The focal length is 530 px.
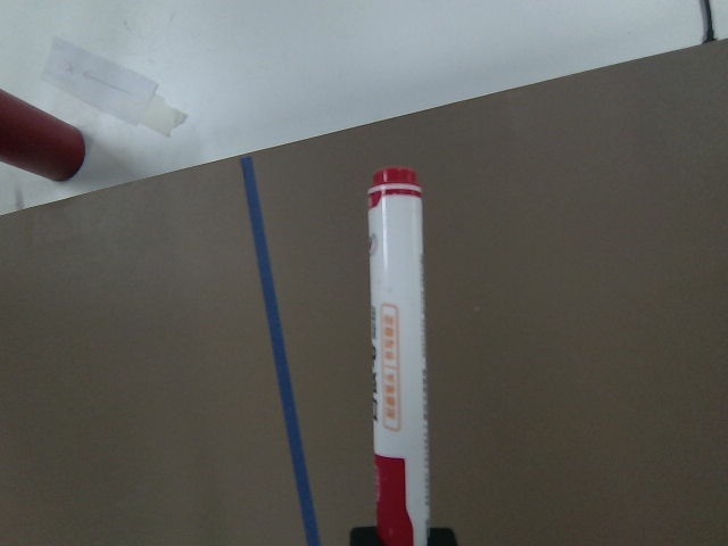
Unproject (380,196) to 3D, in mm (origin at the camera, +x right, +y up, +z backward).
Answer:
(4, 19, -130)

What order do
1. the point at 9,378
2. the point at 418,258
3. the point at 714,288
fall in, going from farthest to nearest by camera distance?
the point at 9,378, the point at 714,288, the point at 418,258

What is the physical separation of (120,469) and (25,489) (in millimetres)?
85

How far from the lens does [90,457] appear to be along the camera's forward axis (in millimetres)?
407

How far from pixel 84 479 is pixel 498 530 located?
31.1 cm

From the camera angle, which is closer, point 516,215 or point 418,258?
point 418,258

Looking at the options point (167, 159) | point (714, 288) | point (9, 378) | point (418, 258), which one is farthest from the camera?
point (167, 159)

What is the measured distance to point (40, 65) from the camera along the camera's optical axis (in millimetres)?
548

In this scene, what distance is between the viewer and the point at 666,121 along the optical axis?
1.203ft

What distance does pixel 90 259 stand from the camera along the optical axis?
1.393 feet

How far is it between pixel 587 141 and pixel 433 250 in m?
0.133

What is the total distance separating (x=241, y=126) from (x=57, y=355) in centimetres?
25.4

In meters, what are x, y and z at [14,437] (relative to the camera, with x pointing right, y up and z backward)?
(-0.280, -0.130, -0.421)

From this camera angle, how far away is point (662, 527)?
34.2cm

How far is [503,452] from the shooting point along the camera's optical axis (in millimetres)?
361

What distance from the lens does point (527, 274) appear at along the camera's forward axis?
14.60 inches

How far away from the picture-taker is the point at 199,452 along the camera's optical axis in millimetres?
393

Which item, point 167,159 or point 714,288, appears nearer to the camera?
point 714,288

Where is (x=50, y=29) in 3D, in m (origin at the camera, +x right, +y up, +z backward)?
(-0.329, 0.258, -0.550)

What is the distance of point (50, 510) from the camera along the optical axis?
40.9 centimetres

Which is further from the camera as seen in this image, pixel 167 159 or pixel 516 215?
pixel 167 159

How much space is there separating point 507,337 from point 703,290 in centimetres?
13.2

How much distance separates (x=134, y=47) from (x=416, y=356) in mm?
533
